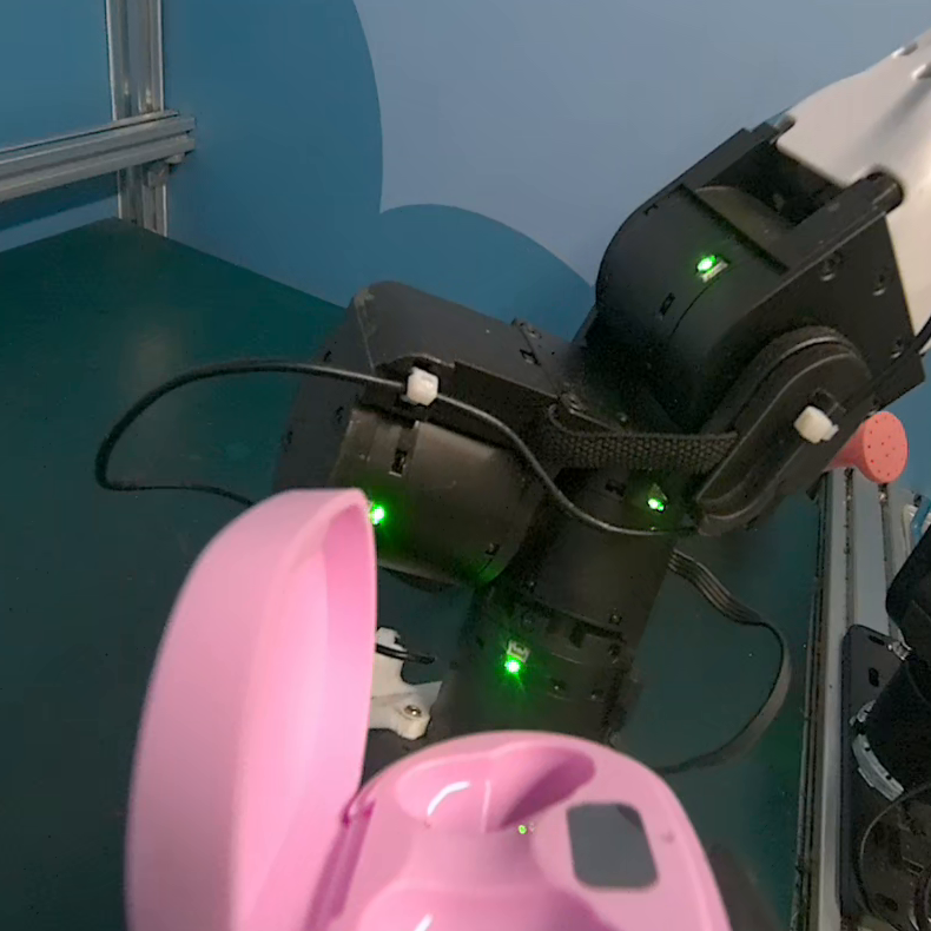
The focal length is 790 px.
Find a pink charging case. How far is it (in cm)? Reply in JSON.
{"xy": [486, 915], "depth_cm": 7.1}
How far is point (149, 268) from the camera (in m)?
0.687
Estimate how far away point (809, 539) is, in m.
0.598
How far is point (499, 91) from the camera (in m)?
0.628
